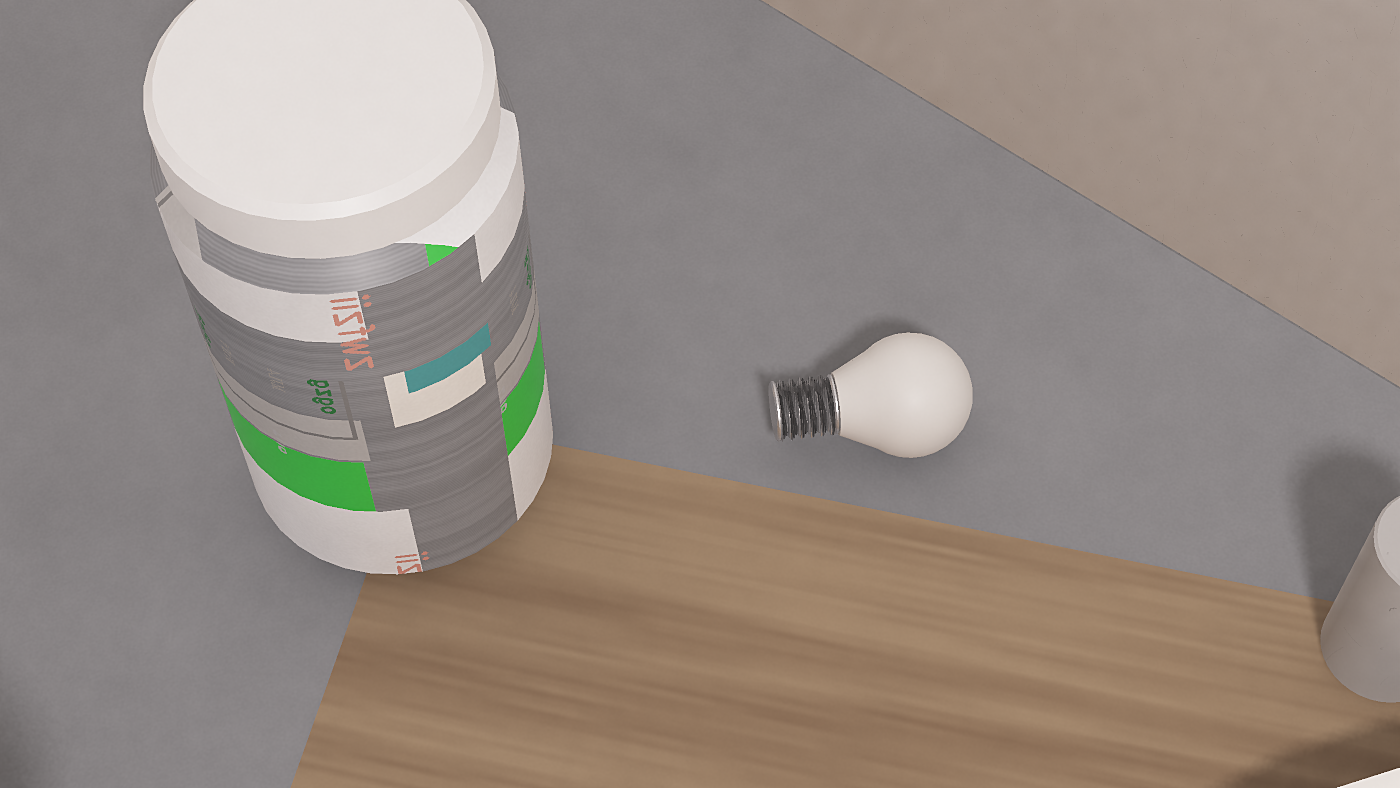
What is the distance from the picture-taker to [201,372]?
51.6cm

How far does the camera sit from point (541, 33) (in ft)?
1.872

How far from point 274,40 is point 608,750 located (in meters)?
0.164

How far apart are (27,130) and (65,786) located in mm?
178

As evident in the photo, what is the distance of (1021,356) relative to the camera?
517 mm

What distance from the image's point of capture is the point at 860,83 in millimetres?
561

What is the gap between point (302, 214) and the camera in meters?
0.377

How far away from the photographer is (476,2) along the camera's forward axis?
576mm

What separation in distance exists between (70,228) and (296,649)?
5.12 inches

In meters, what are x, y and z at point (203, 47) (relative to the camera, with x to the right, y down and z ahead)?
(-0.088, -0.062, 0.395)

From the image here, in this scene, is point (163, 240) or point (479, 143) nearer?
point (479, 143)

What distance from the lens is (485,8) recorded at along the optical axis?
575 millimetres

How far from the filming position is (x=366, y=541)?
0.468 metres

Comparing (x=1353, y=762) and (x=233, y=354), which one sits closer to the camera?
(x=233, y=354)

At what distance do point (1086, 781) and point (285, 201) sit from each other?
0.674 ft

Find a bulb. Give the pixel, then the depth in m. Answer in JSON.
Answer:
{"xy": [882, 398], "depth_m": 0.483}

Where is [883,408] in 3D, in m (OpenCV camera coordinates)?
(0.040, 0.003, 0.483)

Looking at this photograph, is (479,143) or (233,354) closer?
(479,143)
